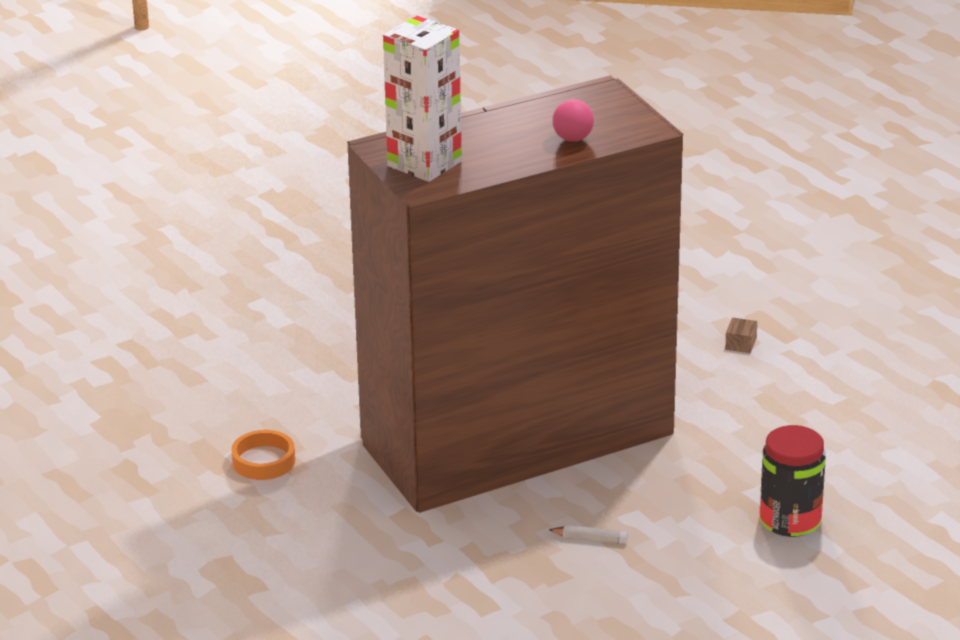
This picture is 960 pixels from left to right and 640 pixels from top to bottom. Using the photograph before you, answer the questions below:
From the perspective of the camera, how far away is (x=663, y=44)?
16.564ft

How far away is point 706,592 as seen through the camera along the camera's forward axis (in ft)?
12.118

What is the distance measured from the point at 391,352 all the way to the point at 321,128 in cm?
109.9

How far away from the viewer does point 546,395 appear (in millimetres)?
3853

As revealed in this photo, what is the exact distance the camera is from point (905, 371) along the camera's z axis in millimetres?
4134

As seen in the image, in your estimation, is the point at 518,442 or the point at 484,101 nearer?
the point at 518,442

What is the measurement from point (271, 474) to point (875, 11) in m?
1.803

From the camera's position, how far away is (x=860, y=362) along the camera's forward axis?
4.156 m

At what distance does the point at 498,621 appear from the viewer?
143.62 inches

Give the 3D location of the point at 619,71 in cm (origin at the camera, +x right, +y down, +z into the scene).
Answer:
(25.3, -45.1, 496.2)

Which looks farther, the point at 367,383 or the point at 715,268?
the point at 715,268

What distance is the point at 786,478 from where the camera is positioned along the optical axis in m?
3.735

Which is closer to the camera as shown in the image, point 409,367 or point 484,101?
point 409,367

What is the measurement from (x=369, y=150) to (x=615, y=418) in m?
0.556

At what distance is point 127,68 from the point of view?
499.7 cm

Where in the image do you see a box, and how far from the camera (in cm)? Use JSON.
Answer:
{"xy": [422, 97], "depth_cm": 357.0}

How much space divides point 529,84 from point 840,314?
2.982ft

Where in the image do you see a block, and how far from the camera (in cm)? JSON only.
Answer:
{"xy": [741, 335], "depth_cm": 416.9}

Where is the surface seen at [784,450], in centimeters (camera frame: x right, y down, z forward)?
(41.6, 17.8, 373.3)
